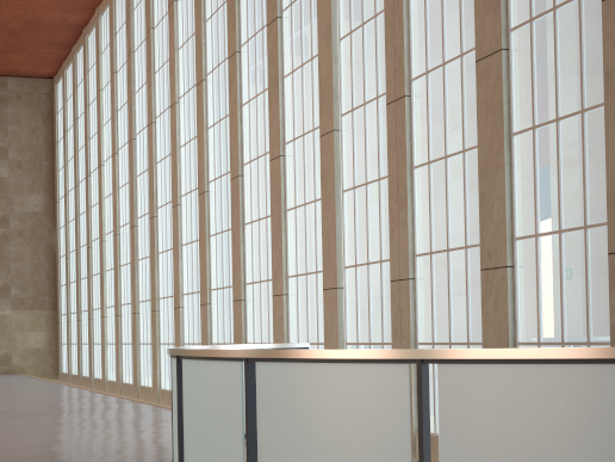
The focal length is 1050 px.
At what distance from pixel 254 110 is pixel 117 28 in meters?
18.8

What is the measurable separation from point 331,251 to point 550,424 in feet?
51.7

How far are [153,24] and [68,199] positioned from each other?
2015cm

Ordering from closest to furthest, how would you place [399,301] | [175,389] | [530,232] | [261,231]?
[175,389]
[530,232]
[399,301]
[261,231]

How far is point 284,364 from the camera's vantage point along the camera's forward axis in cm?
1011

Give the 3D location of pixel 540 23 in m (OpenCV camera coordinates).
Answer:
(3.54, -3.16, 17.04)

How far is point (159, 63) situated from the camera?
38961 mm

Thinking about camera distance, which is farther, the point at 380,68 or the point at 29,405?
the point at 29,405

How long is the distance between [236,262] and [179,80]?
907 centimetres

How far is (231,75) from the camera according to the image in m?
30.7

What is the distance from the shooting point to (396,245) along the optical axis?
2097cm

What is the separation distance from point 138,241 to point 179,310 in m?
7.09

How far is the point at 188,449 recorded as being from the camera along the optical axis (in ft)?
40.5

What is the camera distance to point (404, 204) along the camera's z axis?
20.7 metres

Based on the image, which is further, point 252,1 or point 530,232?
point 252,1

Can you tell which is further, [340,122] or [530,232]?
[340,122]

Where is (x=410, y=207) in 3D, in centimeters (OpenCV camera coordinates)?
(195, -44, 2059)

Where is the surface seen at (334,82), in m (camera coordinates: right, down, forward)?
(0.57, -3.26, 23.99)

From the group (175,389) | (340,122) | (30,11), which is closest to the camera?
(175,389)

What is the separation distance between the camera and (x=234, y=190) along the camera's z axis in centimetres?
3033

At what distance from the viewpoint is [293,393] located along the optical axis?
9.97 metres

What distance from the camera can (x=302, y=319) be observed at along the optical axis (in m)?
25.8

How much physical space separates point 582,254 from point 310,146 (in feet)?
34.9
